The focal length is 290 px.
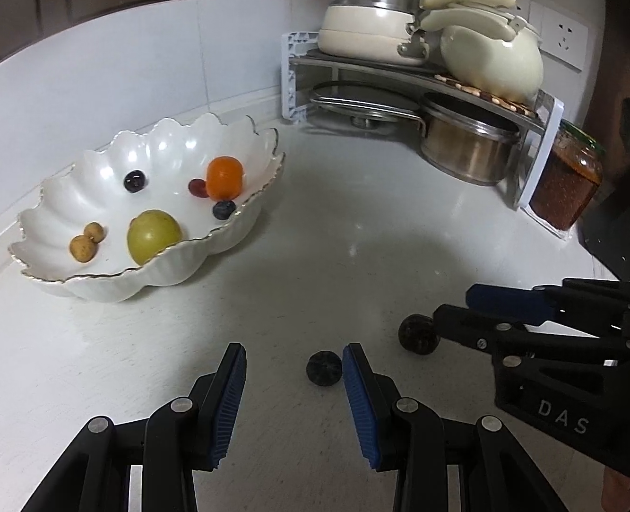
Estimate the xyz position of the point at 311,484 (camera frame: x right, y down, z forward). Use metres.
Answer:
(0.001, 0.126, 0.125)

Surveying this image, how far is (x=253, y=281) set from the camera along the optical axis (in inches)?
8.98

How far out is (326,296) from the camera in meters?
0.221

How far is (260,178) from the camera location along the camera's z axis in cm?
26.2

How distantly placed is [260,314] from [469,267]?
0.648ft

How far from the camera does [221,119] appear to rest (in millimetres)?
417

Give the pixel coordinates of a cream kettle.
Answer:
(491, 60)

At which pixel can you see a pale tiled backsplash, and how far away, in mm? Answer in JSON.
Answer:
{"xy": [156, 60], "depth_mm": 291}

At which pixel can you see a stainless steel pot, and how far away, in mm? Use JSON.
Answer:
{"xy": [467, 149], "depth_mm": 342}

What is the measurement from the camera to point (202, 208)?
0.281m

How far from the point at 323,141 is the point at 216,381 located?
0.415 m

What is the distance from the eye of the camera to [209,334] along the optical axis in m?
0.191

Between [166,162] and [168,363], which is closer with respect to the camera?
[168,363]

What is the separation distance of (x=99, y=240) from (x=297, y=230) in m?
0.206

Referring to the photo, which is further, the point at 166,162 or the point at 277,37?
the point at 277,37

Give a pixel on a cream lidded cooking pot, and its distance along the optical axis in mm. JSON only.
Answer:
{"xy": [368, 30], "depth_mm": 307}

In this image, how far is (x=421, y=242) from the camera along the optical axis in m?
0.273

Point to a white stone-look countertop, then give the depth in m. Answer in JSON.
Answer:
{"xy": [344, 248], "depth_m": 0.260}

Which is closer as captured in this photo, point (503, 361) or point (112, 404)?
point (503, 361)

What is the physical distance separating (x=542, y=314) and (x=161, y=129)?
0.432 meters

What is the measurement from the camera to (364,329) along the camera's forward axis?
0.661ft

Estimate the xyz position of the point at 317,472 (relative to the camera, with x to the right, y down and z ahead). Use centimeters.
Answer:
(0.4, 12.1, 13.1)
